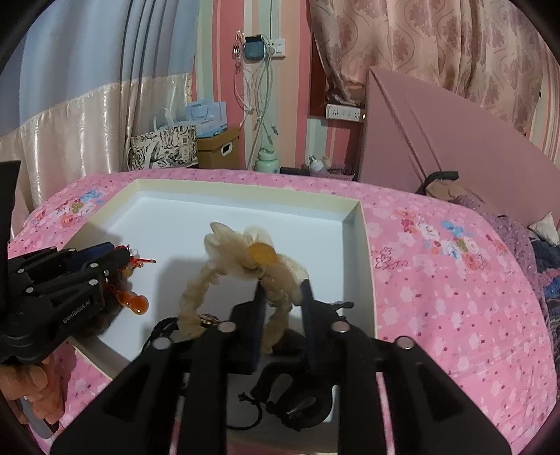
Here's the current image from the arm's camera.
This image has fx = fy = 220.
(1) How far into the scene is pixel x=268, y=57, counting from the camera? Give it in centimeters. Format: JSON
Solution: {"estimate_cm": 69.4}
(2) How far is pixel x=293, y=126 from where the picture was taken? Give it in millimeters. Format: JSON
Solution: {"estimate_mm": 889}
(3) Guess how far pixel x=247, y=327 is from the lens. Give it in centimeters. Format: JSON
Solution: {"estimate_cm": 8.0}
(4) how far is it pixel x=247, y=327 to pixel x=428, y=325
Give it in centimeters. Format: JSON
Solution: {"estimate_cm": 15.9}
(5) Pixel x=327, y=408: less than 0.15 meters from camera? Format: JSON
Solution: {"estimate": true}
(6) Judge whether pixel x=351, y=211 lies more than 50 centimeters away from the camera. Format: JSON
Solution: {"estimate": false}
